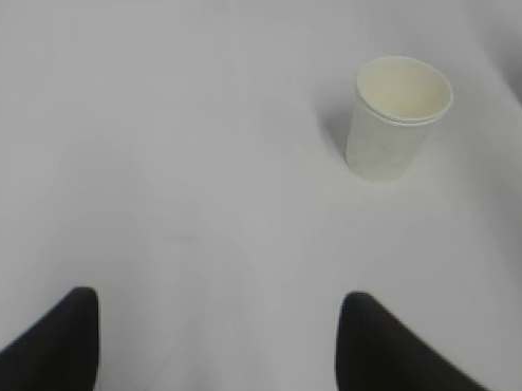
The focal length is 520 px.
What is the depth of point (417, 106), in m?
0.416
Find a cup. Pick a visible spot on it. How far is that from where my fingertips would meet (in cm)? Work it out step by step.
Where the fingertips would meet: pixel (226, 320), depth ≈ 12.0 cm
Cup: pixel (405, 94), depth ≈ 42.1 cm
Forward = object depth - fingertip depth = 42.1 - 12.0 = 30.1 cm
Right of the fingertips ≈ 15.0 cm
Down from the fingertips ≈ -10.1 cm
Straight-line distance = √(forward² + right² + down²) = √(30.1² + 15.0² + (-10.1)²) = 35.1 cm
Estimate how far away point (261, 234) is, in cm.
41.7
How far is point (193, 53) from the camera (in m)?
0.564
